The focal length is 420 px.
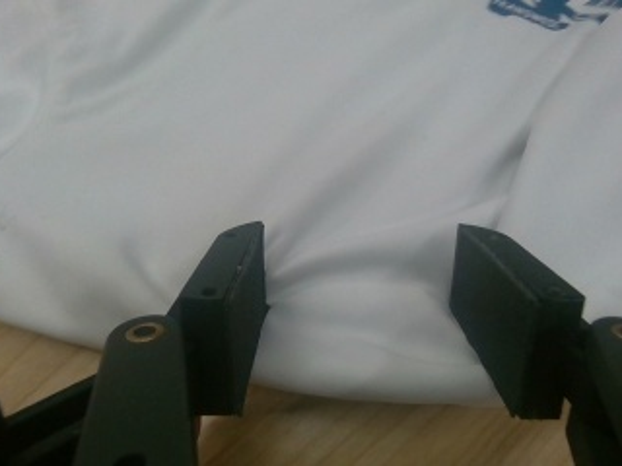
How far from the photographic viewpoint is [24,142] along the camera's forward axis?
0.134 m

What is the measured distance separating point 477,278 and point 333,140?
6.7cm

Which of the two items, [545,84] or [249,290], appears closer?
[249,290]

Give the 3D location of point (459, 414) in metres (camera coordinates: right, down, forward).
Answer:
(0.032, 0.039, 0.089)

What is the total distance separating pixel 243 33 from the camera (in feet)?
0.564

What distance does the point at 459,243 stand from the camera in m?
0.095

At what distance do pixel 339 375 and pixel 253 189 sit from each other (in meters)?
0.058

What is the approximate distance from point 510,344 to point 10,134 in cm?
15.6

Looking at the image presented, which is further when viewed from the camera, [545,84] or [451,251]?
[545,84]

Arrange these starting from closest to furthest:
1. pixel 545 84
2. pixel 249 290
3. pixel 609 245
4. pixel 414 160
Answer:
pixel 249 290, pixel 609 245, pixel 414 160, pixel 545 84

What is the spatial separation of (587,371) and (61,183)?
13.4 cm

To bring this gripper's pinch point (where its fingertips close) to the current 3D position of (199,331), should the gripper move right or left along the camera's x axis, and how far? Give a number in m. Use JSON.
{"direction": "left", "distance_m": 0.031}

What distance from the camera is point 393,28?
17.6 centimetres

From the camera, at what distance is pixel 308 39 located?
0.569 ft

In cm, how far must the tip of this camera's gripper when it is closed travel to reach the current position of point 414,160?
4.1

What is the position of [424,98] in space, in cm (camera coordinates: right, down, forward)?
(4.2, -5.0, 15.4)

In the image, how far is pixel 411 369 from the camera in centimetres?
8.8

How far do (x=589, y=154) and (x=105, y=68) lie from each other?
0.172m

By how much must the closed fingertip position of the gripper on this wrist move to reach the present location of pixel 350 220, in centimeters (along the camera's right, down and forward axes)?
(-0.2, -1.1, 0.2)

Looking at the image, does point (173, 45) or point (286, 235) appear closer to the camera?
point (286, 235)

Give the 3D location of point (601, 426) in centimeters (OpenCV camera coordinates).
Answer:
(4.3, 2.8, 6.0)

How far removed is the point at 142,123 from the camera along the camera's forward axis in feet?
0.475

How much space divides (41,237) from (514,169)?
0.132m

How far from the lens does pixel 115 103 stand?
152 millimetres

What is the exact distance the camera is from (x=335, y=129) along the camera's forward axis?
139mm

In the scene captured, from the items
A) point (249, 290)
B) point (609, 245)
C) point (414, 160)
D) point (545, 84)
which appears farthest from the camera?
point (545, 84)

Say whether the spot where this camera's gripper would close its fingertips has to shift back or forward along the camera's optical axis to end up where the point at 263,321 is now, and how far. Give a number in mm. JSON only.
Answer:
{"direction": "back", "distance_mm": 19}
